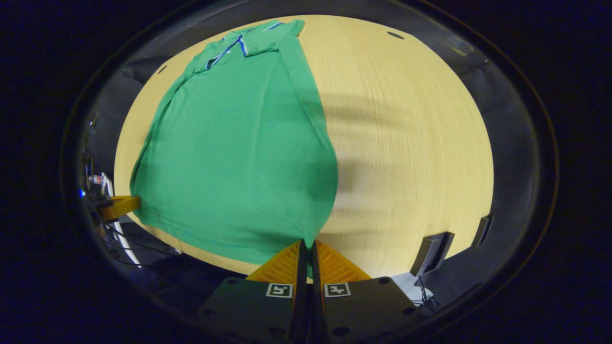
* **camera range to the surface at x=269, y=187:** 6.0 inches.
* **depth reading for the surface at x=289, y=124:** 6.1 inches.
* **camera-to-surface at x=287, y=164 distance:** 6.0 inches.
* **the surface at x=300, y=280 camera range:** 3.0 inches.
